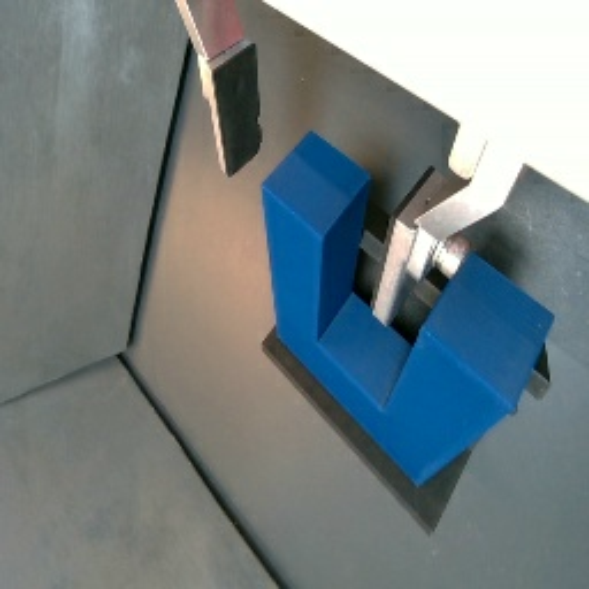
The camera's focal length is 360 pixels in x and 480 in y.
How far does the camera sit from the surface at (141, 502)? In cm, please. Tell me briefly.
Around 32.0 centimeters.
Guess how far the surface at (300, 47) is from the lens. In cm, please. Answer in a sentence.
Its depth is about 22.2 centimeters.
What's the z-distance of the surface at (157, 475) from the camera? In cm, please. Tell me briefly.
Somewhere near 32.7 centimeters.
